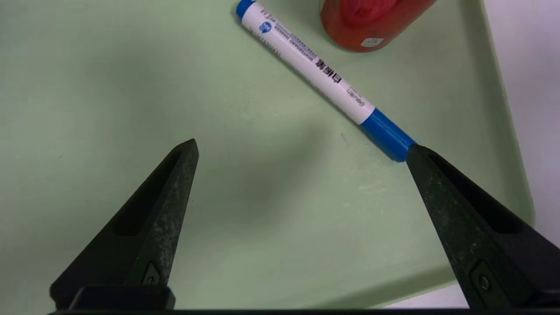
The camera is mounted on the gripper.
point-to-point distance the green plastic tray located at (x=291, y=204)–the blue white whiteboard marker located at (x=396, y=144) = 3.1 inches.
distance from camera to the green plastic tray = 7.6 inches.
